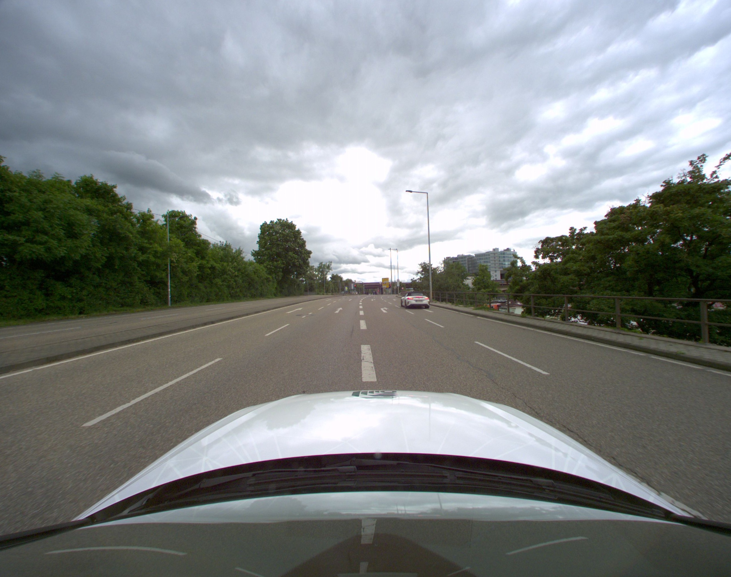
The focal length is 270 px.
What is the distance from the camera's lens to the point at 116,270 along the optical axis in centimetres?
2092

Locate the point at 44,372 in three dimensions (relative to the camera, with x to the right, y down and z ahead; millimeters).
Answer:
(-6214, 1609, 5210)

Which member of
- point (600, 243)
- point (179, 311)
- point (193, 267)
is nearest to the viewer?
point (600, 243)

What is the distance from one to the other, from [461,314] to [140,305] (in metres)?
23.6

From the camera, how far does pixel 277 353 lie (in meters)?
6.58

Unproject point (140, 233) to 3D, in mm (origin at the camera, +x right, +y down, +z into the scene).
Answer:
(-17816, -4085, 21180)

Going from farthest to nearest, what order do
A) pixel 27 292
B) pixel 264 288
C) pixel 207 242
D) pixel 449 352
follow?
pixel 264 288 → pixel 207 242 → pixel 27 292 → pixel 449 352

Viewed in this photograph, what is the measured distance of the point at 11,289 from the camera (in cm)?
1326

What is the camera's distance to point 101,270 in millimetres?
19585

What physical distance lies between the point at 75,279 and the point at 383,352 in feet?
66.9

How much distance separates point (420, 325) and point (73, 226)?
1915cm

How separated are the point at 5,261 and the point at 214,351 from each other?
54.1 feet

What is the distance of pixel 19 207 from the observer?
12.7 m

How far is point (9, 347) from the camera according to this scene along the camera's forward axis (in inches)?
289

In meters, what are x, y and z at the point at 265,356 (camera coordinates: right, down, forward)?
(-2.42, 1.58, 6.29)

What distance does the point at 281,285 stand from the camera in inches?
2211

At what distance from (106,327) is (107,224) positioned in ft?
31.0

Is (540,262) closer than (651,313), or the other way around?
(651,313)

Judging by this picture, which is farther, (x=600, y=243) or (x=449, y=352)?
(x=600, y=243)

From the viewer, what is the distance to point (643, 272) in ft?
29.4

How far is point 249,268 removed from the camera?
41.1m

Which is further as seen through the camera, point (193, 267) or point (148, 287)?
point (193, 267)

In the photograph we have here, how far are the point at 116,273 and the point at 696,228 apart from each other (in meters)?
29.0
